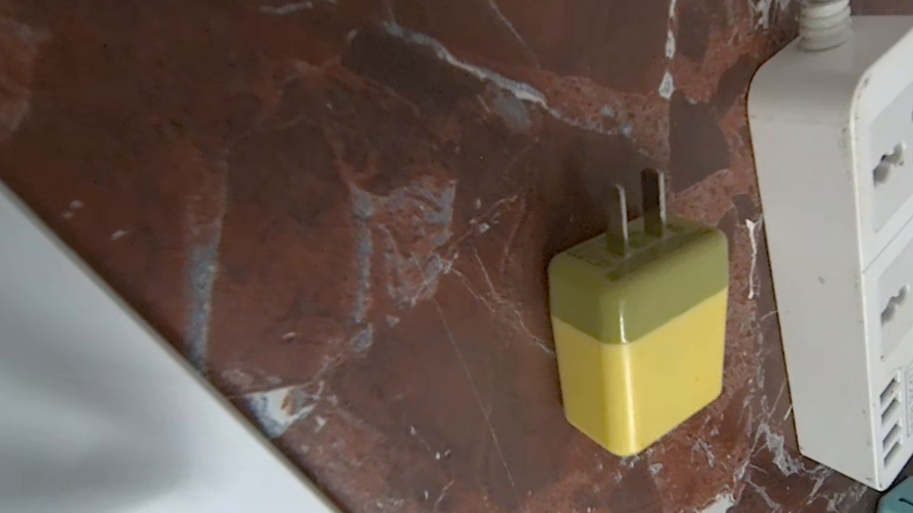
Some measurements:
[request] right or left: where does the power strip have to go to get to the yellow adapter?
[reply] Left.
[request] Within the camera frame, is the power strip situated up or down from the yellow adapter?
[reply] Up.
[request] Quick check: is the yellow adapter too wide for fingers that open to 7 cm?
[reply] Nope.
